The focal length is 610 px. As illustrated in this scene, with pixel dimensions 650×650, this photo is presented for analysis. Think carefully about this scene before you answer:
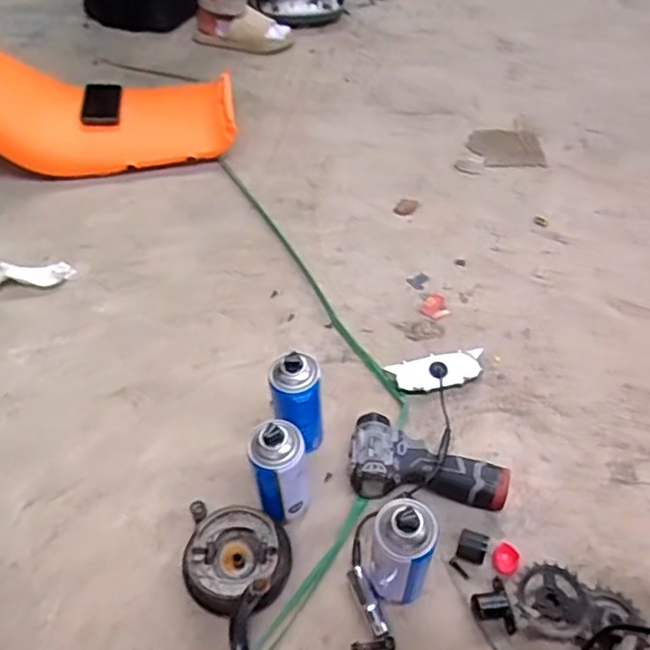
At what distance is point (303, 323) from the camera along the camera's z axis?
1006 mm

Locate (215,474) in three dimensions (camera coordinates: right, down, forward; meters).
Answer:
(-0.148, 0.202, 0.829)

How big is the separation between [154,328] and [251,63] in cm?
90.1

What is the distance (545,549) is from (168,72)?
1.414 m

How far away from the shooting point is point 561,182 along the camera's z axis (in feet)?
4.129

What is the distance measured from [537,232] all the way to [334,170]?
437 mm

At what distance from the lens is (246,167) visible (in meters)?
1.302

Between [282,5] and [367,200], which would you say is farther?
[282,5]

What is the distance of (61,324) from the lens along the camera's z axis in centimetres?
102.1

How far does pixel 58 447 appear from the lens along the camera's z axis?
0.875m

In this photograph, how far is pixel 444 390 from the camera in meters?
0.901

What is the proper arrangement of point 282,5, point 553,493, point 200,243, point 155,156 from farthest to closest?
point 282,5, point 155,156, point 200,243, point 553,493

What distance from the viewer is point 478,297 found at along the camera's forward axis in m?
1.040

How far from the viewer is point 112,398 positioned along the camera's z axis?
0.926 meters

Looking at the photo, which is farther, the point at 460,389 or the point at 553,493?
the point at 460,389

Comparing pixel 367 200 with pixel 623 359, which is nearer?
pixel 623 359

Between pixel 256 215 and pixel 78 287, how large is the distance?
34.8 centimetres

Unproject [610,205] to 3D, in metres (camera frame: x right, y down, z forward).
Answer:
(0.571, -0.240, 1.226)

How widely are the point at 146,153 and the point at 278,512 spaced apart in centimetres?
85.1

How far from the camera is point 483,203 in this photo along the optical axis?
1194 mm

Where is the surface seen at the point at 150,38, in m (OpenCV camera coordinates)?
(-0.479, -0.785, 1.680)

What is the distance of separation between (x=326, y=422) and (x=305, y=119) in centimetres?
84.0

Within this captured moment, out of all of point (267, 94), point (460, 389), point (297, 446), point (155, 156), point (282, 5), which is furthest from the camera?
point (282, 5)
